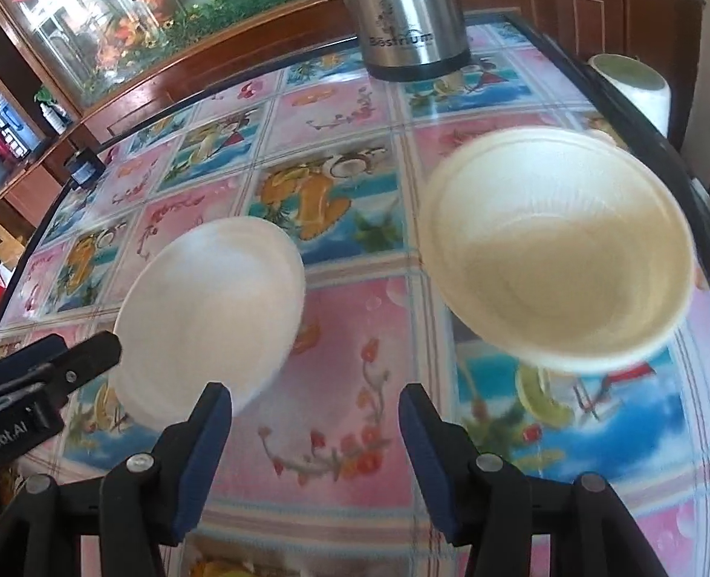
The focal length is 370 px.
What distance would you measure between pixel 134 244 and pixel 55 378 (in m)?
0.254

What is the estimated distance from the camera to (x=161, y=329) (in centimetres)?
21.3

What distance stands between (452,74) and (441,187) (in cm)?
24.1

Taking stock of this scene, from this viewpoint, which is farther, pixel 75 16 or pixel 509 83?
pixel 75 16

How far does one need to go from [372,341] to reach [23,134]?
1837 millimetres

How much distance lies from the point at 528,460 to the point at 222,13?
52.07 inches

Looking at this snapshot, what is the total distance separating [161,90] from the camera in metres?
1.049

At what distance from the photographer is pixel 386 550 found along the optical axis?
13.6cm

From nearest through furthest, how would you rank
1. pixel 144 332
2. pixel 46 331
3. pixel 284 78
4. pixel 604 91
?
pixel 144 332
pixel 604 91
pixel 46 331
pixel 284 78

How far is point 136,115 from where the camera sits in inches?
43.92

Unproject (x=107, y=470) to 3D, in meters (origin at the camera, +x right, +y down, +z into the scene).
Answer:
(-0.166, 0.125, 0.191)

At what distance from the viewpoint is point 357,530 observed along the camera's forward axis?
0.145 m

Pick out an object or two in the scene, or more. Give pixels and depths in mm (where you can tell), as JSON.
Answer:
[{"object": "bowl", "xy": [560, 254], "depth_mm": 193}, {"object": "plate", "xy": [210, 308], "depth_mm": 229}, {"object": "white roll", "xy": [633, 84]}]

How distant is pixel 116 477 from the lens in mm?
61

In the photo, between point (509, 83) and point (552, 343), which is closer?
point (552, 343)

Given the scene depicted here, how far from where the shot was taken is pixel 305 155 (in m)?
0.317

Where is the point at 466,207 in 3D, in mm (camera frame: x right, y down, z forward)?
(63, -45, 198)

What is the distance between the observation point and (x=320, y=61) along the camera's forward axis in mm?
444
